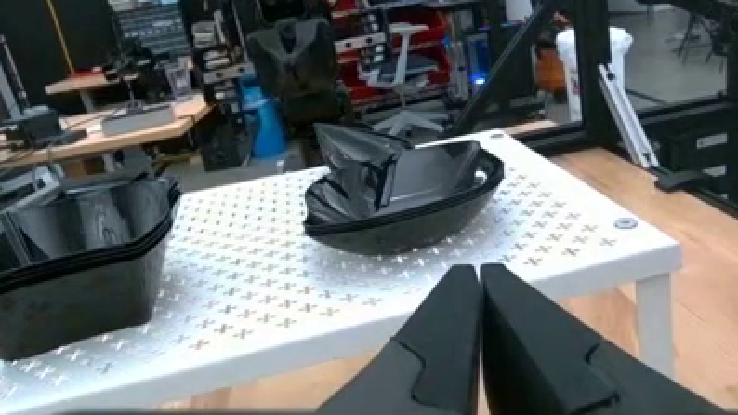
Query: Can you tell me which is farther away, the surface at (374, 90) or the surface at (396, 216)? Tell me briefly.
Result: The surface at (374, 90) is more distant.
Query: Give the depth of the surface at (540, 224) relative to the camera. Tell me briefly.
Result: The surface at (540, 224) sits about 259mm away.
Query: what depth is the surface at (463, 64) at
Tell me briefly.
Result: Roughly 4329mm from the viewpoint.
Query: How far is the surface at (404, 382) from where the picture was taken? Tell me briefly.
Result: The depth is 65mm.
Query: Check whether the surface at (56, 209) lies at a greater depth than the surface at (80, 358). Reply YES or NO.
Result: YES
